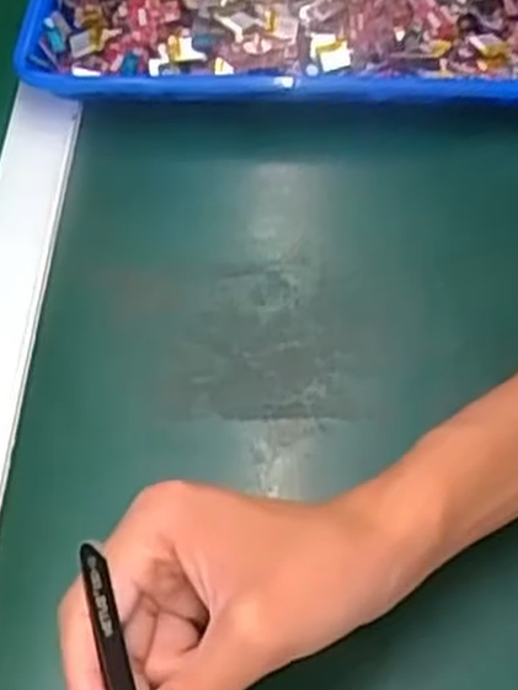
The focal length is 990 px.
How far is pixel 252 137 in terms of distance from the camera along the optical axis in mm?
622

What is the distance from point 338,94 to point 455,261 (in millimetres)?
131

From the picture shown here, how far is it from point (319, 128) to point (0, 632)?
14.48 inches

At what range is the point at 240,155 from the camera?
602 millimetres

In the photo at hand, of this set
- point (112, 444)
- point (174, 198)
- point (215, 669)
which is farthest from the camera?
point (174, 198)

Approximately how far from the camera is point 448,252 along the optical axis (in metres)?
0.521

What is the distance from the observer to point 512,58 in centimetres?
58.6

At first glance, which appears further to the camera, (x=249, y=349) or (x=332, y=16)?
(x=332, y=16)

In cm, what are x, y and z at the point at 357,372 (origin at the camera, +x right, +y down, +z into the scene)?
(4.8, 1.3, 47.7)

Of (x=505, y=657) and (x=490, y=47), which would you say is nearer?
(x=505, y=657)

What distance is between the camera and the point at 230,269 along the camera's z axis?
0.518 m

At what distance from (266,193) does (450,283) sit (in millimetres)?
119

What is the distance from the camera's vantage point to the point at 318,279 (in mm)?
511

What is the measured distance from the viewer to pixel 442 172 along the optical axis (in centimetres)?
56.2

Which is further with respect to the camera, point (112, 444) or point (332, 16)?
point (332, 16)

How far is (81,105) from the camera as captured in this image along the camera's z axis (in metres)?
0.591

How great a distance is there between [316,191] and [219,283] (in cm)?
8.8

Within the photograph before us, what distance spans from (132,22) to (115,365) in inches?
9.24

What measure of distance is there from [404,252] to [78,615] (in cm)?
27.4

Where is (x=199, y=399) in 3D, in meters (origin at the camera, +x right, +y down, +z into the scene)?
(-0.028, 0.026, 0.465)

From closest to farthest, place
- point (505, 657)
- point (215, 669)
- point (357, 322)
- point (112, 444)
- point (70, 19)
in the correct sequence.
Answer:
point (215, 669), point (505, 657), point (112, 444), point (357, 322), point (70, 19)

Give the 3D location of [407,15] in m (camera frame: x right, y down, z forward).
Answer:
(0.090, -0.200, 0.606)

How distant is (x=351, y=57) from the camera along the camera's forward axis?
577mm
